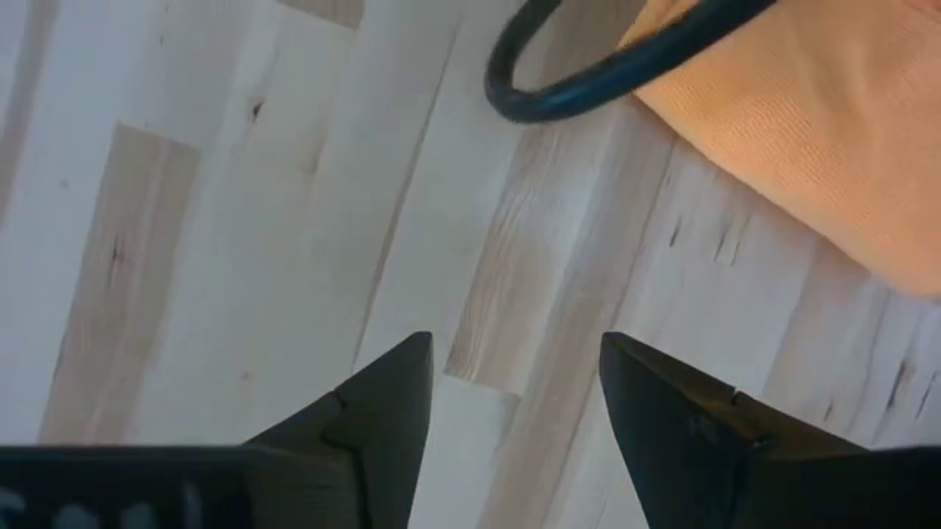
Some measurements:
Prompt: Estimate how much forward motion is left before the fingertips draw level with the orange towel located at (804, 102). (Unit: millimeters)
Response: 143

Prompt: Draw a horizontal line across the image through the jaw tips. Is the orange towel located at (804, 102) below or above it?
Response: above

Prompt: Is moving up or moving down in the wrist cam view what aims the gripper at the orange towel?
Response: up

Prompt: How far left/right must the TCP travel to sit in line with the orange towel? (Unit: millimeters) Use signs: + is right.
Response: 147

